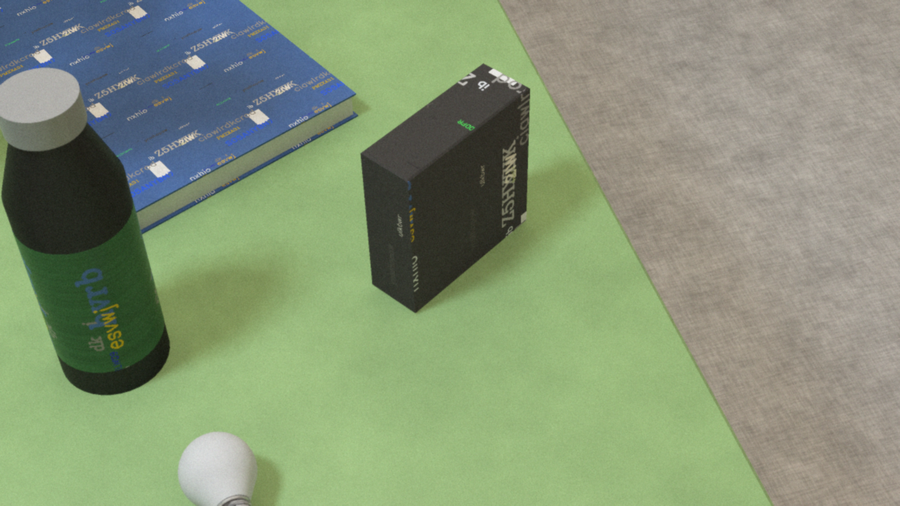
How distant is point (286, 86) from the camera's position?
0.678 m

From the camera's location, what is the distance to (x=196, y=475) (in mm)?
507

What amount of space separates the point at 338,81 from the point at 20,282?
0.182 m

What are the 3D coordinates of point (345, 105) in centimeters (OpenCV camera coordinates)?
(-5.2, -7.3, 67.6)

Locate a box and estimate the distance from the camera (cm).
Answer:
(446, 185), 56.0 cm

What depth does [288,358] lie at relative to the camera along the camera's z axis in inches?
22.73

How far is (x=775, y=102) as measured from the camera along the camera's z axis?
71.10 inches

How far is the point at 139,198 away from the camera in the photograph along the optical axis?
2.049 feet

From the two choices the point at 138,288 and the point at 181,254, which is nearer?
the point at 138,288

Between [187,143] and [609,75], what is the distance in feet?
4.145

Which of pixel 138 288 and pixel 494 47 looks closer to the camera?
pixel 138 288

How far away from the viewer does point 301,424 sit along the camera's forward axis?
1.816 feet

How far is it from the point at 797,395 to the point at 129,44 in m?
0.976

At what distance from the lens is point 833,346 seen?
1.519 metres

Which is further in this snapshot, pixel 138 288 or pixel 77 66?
pixel 77 66

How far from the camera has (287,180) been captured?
65.3 centimetres

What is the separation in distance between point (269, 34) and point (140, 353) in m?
0.217

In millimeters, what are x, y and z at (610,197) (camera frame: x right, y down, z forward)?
(199, -69, 1689)
